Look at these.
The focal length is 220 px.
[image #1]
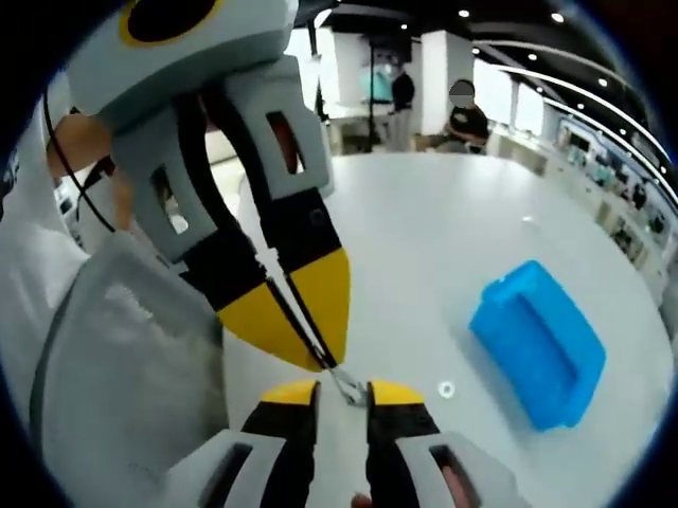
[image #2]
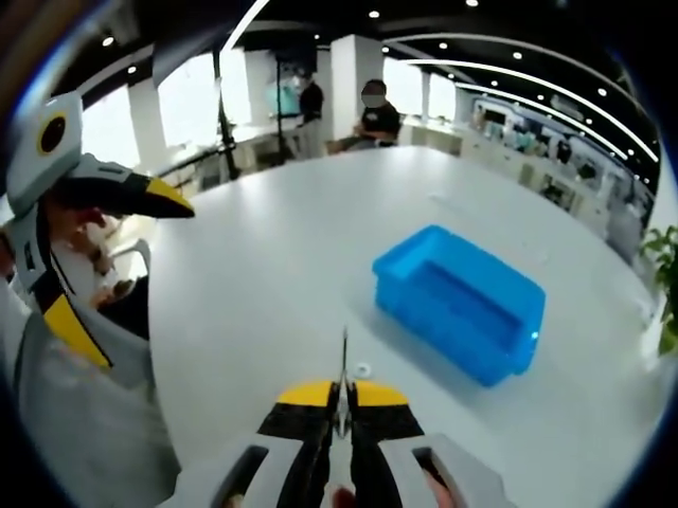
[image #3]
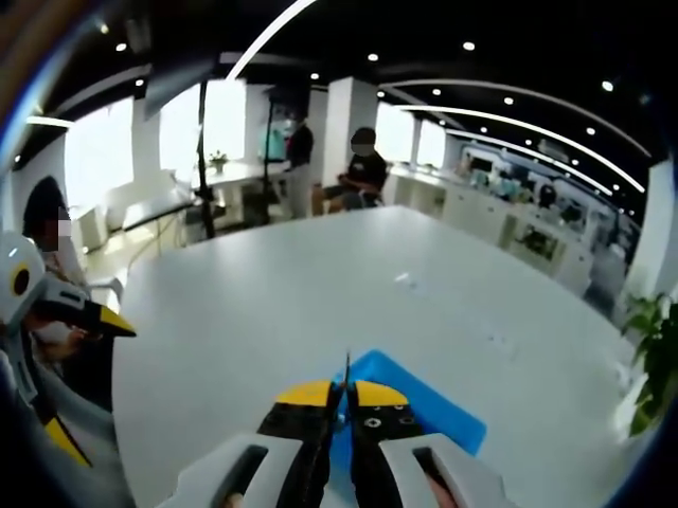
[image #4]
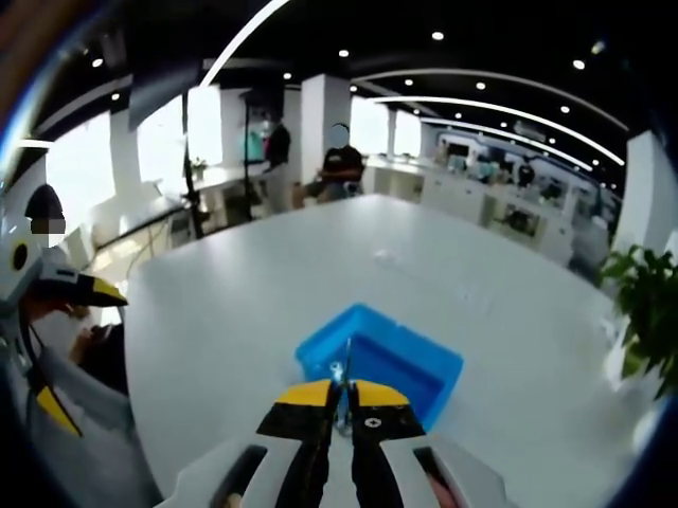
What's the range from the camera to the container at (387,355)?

0.299 m

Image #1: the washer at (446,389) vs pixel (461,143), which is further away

pixel (461,143)

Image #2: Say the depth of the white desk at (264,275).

0.281 m

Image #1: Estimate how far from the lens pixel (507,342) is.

0.161 m

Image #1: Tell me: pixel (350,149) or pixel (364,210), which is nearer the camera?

pixel (364,210)

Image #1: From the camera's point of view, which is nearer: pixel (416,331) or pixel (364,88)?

pixel (416,331)

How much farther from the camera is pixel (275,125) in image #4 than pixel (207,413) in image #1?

1.817 m

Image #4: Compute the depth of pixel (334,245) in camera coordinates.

0.598 m

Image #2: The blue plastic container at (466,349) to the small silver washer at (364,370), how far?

0.093 m

